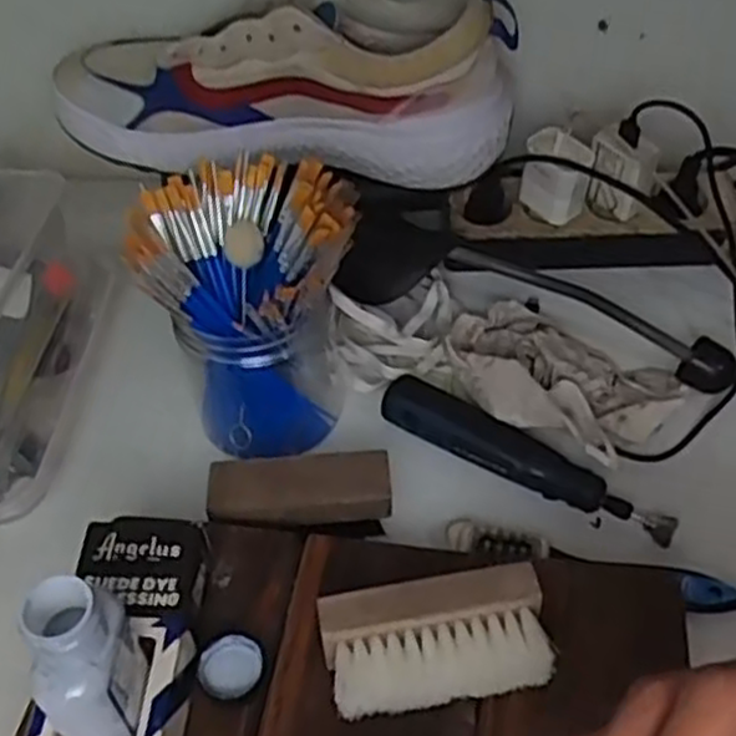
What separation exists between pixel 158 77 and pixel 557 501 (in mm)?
351

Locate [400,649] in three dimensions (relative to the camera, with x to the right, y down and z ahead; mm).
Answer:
(14, 118, 374)

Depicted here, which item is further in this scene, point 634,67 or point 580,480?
point 634,67

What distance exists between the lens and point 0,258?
1.818 feet

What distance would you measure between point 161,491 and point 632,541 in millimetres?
273

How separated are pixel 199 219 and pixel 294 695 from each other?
251 mm

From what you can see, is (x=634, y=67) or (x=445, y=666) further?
(x=634, y=67)

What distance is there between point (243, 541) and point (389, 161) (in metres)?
0.264

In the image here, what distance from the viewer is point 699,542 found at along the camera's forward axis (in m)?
0.479

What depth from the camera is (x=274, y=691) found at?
15.31 inches

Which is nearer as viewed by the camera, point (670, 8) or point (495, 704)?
point (495, 704)

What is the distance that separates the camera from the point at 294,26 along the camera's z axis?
517mm

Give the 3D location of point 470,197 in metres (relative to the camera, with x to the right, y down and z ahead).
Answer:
(0.071, -0.118, 0.620)

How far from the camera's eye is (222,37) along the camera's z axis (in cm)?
53.9

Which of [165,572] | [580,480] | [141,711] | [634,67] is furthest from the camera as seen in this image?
[634,67]

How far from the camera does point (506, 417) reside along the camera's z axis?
0.507 m

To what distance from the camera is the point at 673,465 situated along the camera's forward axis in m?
0.517

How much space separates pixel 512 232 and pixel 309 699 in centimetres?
34.5

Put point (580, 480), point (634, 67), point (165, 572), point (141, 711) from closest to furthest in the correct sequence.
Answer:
point (141, 711)
point (165, 572)
point (580, 480)
point (634, 67)

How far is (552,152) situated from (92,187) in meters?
0.401

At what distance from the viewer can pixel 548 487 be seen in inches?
19.44

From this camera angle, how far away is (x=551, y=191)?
588 millimetres

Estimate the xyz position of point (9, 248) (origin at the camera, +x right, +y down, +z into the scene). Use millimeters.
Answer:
(-223, -74, 555)
